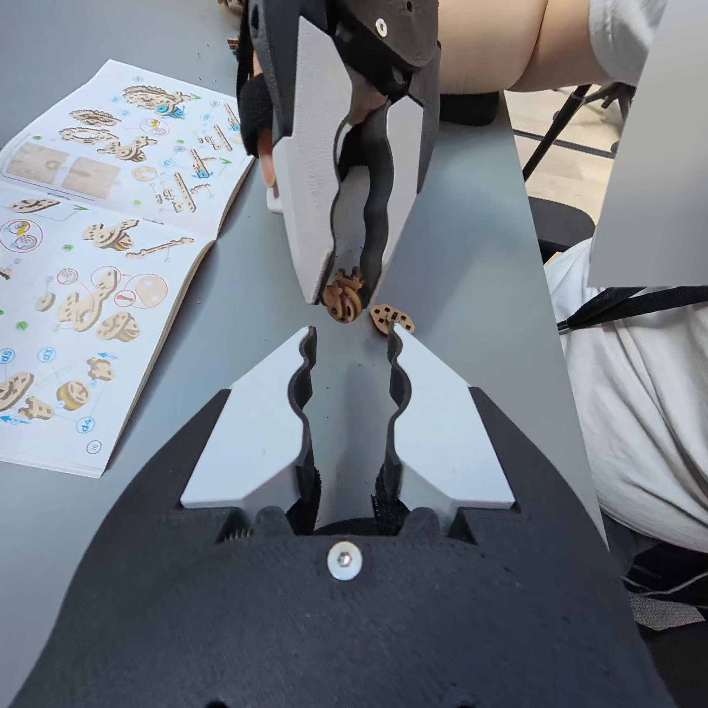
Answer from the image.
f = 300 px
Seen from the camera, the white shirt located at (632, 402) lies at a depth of 0.247 metres.
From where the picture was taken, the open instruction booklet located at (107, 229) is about 0.181 metres away.
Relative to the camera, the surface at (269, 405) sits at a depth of 0.087 metres.
